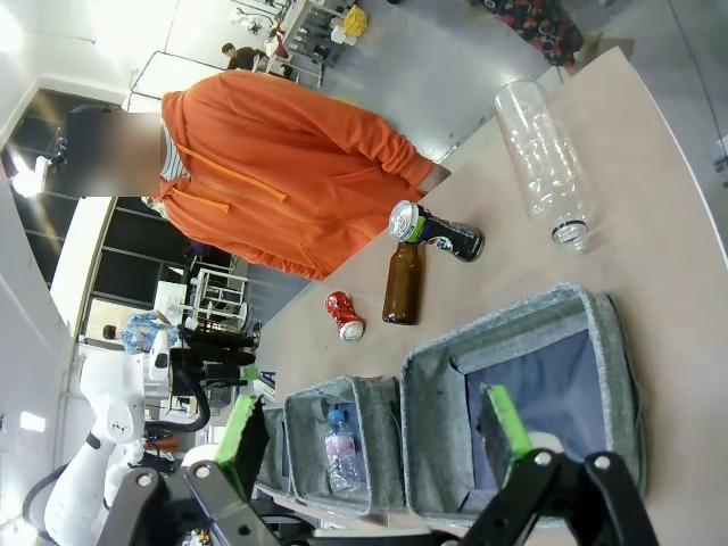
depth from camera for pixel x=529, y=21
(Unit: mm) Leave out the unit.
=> 1054
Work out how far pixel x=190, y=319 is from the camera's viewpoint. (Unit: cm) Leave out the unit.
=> 539.3
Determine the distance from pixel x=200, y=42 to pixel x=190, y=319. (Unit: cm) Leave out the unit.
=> 382.8
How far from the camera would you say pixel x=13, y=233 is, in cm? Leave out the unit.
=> 286.6
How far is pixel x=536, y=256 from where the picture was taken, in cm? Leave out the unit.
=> 48.0
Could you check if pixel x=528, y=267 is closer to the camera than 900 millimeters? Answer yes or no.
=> Yes.
